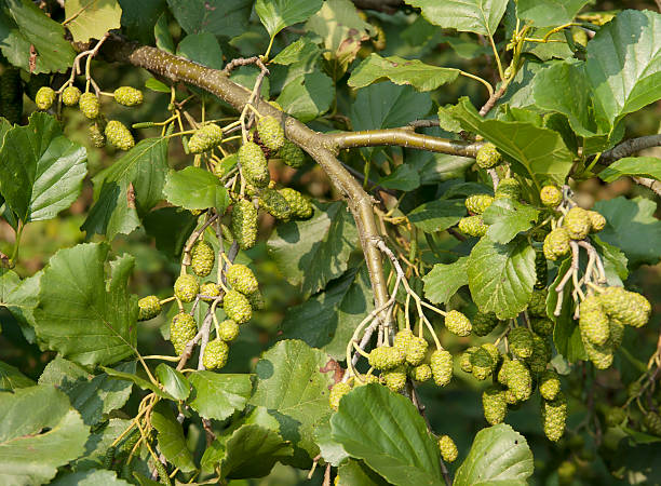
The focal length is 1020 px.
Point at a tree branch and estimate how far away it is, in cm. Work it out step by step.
Position in the image: (292, 132)
Opposite edges: (115, 37), (387, 289)
Size in pixels = sqrt((387 - 115)^2 + (289 - 37)^2) = 371 px
Actual size: about 16.0 cm
Depth = focal length * actual size / size in pixels = 1020 * 16.0 / 371 = 44.0 cm
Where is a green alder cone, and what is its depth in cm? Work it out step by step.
Position in the image: (244, 224)
Opposite edges: (242, 199), (246, 248)
Size in pixels = sqrt((246 - 242)^2 + (248 - 199)^2) = 49 px
Actual size: about 1.9 cm
Depth = focal length * actual size / size in pixels = 1020 * 1.9 / 49 = 39.6 cm
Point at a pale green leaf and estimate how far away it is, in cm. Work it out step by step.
Position in the image: (501, 277)
Opposite edges: (500, 244), (503, 319)
Size in pixels = sqrt((503 - 500)^2 + (319 - 244)^2) = 75 px
Actual size: about 2.8 cm
Depth = focal length * actual size / size in pixels = 1020 * 2.8 / 75 = 38.1 cm
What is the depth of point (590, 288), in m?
0.351
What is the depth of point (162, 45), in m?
0.483
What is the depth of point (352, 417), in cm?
36.1
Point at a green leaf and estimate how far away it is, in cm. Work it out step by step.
Position in the image: (295, 393)
Opposite edges: (286, 340), (305, 466)
Size in pixels = sqrt((305 - 286)^2 + (466 - 340)^2) = 127 px
Actual size: about 5.1 cm
Depth = focal length * actual size / size in pixels = 1020 * 5.1 / 127 = 41.0 cm
